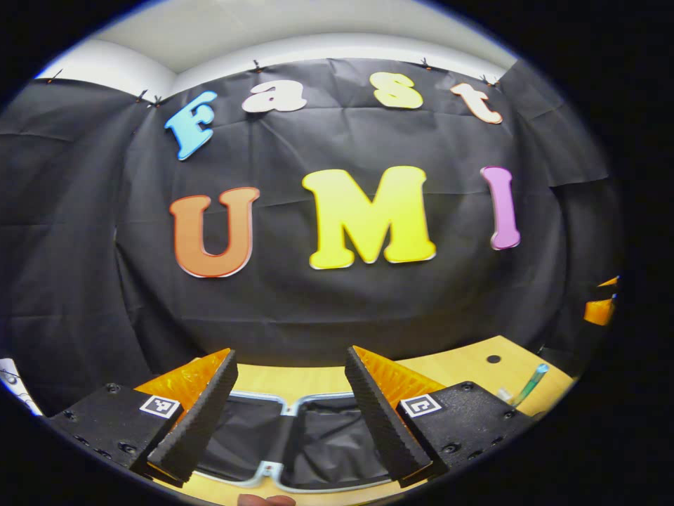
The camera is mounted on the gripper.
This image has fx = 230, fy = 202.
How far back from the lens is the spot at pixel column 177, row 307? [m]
0.543 metres
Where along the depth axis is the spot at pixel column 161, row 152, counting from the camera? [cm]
54.1 centimetres
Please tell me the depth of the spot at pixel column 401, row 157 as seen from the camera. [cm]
57.5 centimetres
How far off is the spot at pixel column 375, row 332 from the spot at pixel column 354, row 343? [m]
0.064 metres
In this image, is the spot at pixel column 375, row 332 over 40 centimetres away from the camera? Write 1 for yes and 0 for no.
1
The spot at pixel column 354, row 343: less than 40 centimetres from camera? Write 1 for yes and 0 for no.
0
